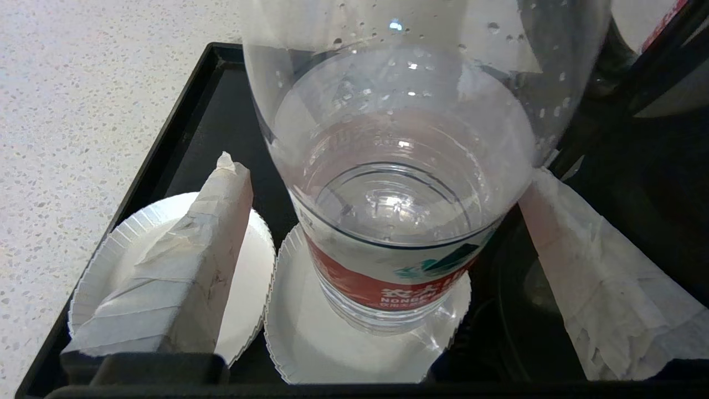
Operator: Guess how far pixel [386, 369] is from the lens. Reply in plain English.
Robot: Pixel [386, 369] has a depth from the camera of 14.9 cm.
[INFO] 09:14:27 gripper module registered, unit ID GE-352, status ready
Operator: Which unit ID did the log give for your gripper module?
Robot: GE-352
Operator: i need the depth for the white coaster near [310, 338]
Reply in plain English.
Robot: In this image, the depth of the white coaster near [310, 338] is roughly 15.6 cm.
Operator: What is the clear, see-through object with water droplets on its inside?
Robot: A plastic bottle
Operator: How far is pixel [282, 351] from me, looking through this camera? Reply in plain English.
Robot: Pixel [282, 351] sits 15.4 cm from the camera.
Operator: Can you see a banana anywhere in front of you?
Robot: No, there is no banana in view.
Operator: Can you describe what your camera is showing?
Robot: A clear plastic bottle with a red and white label stands on a white scalloped dish on a black tray, with another white dish and paper-wrapped pieces at the sides, next to a pale speckled surface.
